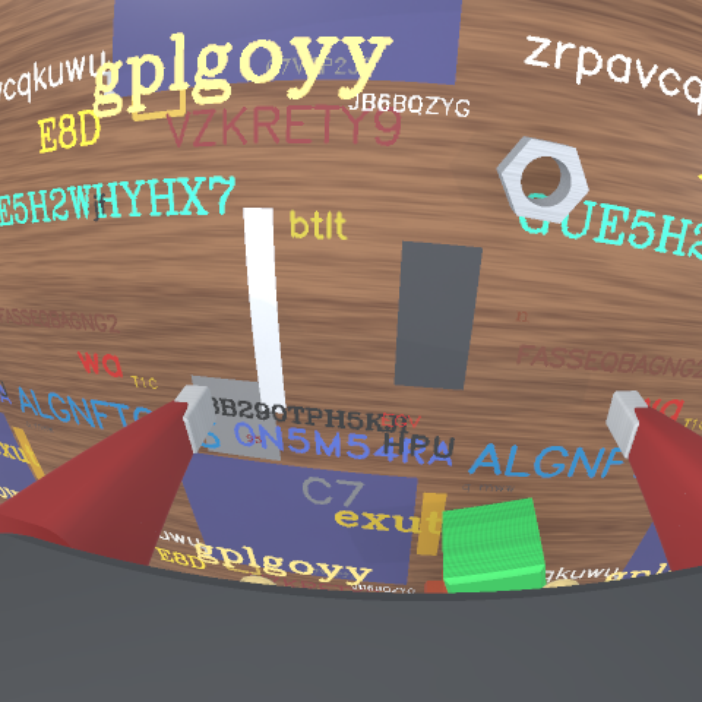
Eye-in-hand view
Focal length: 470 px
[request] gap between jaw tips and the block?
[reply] Looks like 2.0 inches.
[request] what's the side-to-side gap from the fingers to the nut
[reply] Estimate: 1.3 inches right.
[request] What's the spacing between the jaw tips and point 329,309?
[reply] That's about 1.2 inches.
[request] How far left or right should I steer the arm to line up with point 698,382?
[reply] About 3.2 inches right, I think.
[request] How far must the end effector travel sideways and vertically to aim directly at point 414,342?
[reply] Go 0.0 inches right and 0.5 inches up.
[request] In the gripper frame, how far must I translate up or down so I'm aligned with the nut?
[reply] Shift 2.0 inches up to line up.
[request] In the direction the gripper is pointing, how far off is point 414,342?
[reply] 0.4 inches or so.
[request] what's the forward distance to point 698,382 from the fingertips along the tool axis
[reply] 0.3 inches or so.
